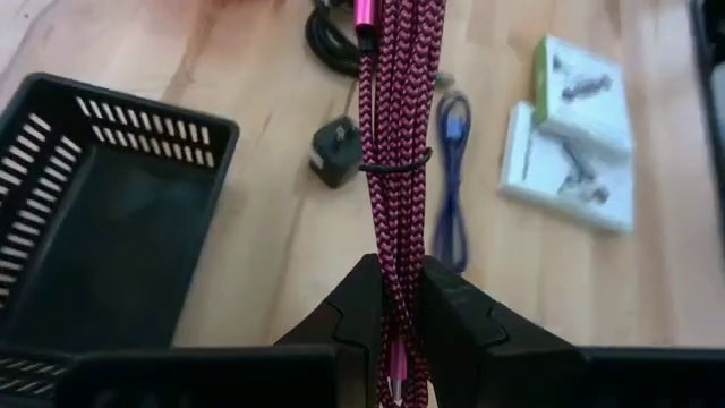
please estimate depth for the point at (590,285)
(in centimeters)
29.2 cm

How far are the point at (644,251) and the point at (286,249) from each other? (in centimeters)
30.2 cm

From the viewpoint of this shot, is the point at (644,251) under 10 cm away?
no

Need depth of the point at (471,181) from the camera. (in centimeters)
29.9 cm

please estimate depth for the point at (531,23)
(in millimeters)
380 mm

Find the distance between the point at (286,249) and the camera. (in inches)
9.8 in

